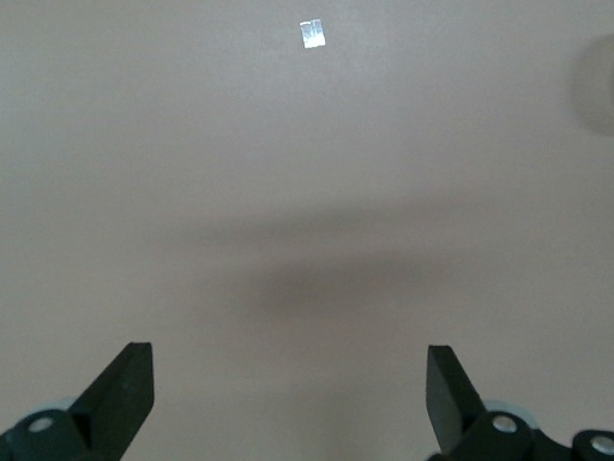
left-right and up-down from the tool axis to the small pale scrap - 0 mm to the right, 193 mm up
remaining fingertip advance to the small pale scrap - 403 mm
